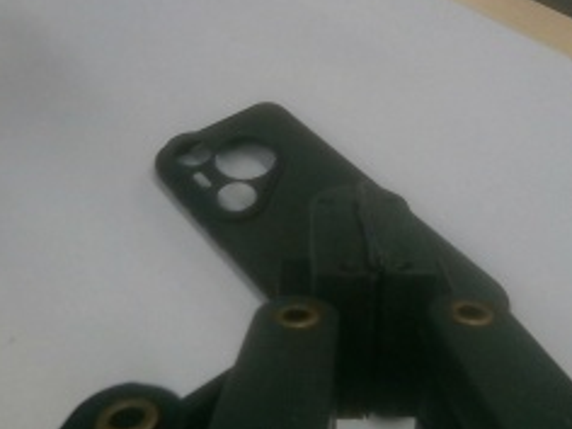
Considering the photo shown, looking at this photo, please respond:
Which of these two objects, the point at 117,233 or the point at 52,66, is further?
the point at 52,66

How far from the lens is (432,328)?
70 millimetres

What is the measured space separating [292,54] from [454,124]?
4.51 inches

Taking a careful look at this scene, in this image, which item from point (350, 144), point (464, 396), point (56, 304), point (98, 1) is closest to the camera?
point (464, 396)

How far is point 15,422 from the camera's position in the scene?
0.19 m

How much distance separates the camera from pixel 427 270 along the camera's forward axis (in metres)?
0.08

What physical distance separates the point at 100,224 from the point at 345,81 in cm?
17.1

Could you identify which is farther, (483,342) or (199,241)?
(199,241)

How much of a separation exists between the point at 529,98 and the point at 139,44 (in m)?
0.25

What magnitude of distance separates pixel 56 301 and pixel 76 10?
23.2cm

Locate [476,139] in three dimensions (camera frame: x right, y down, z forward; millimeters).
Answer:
(109, -43, 296)

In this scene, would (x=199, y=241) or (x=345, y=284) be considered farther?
(x=199, y=241)

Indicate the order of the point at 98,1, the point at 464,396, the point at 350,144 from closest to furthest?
the point at 464,396
the point at 350,144
the point at 98,1

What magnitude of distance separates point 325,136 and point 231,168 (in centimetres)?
5.9

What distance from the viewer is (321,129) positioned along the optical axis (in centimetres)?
29.6

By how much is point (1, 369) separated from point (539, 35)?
1.363 ft

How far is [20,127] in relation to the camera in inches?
11.24

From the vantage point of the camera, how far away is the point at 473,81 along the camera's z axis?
0.33 m

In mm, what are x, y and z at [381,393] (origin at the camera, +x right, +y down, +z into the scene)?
(14, 27, 79)

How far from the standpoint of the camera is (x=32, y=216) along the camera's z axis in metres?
0.25

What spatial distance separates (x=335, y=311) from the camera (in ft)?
0.23

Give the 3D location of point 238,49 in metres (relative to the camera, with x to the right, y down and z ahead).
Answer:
(-0.031, -0.108, 0.342)

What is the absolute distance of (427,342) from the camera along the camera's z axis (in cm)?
7.2
